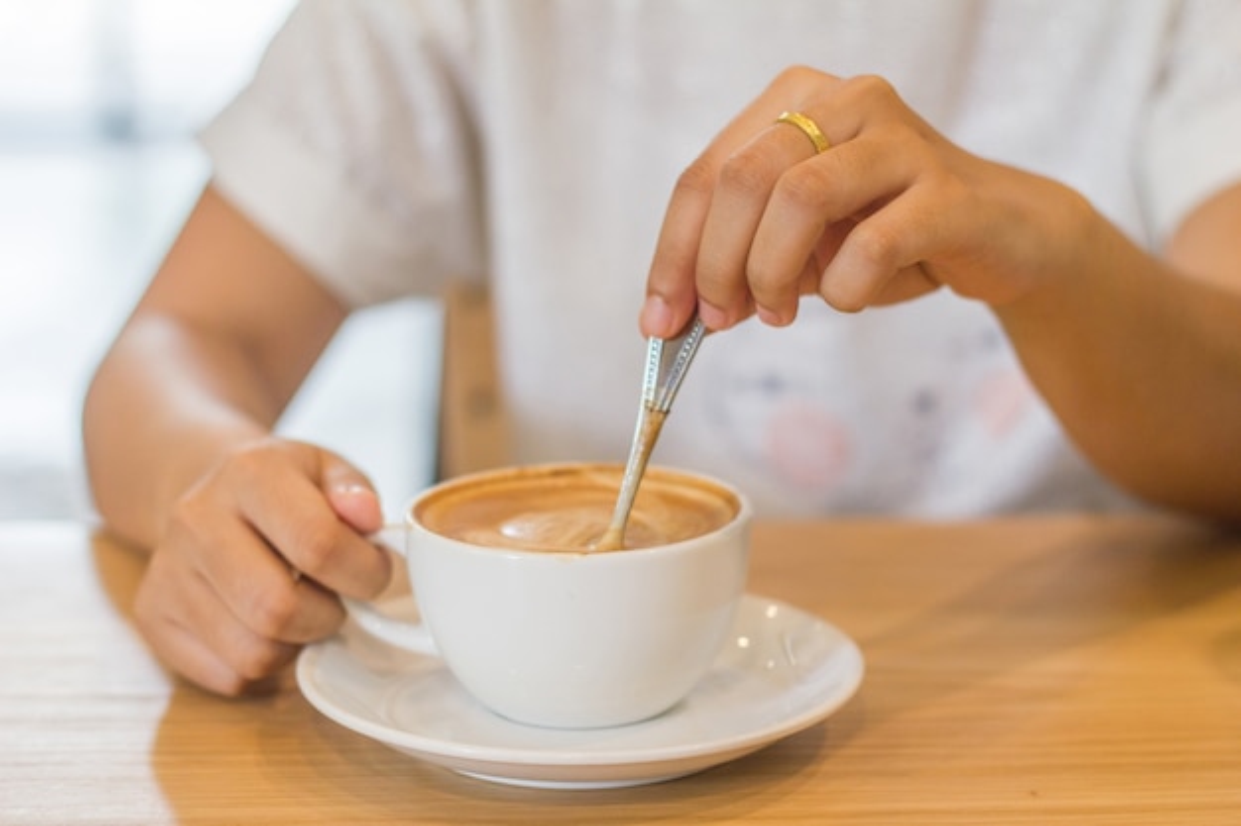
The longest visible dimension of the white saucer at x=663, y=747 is 150 mm.
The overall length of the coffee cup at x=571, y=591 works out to 108 mm.
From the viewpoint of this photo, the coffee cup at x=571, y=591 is 655 mm away.
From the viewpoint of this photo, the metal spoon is 707 mm away.
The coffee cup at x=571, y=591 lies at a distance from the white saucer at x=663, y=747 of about 48 mm.
